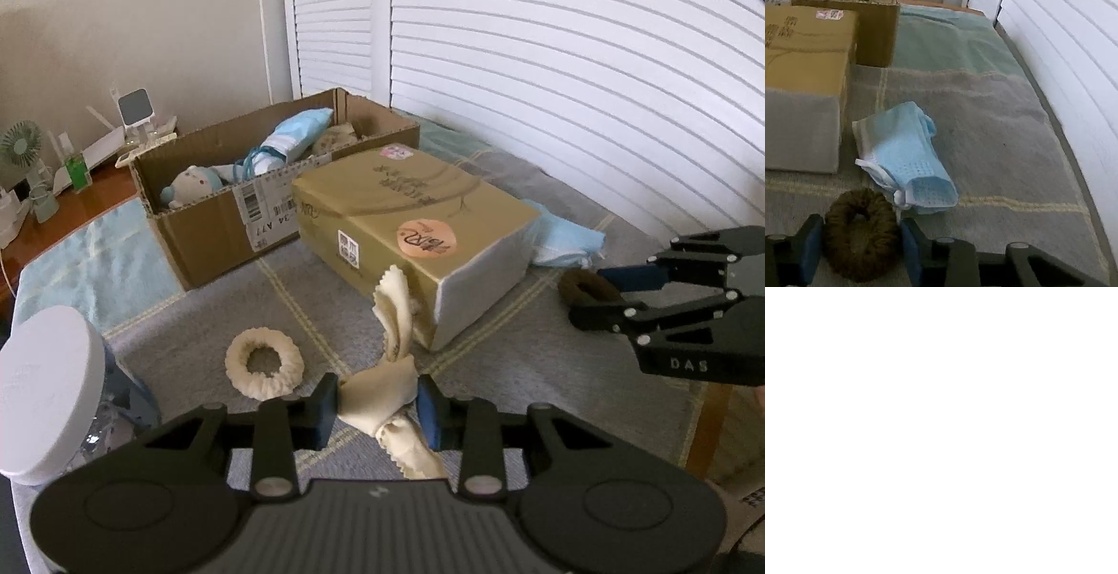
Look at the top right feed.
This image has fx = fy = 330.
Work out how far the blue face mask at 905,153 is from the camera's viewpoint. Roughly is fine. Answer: 17 centimetres
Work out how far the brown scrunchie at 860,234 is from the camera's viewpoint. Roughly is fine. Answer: 14 centimetres
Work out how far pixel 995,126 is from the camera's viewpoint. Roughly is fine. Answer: 25 centimetres
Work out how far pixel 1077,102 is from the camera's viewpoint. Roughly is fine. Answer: 28 centimetres
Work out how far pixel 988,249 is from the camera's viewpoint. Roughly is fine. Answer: 17 centimetres
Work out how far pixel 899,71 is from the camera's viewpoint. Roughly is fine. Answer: 30 centimetres
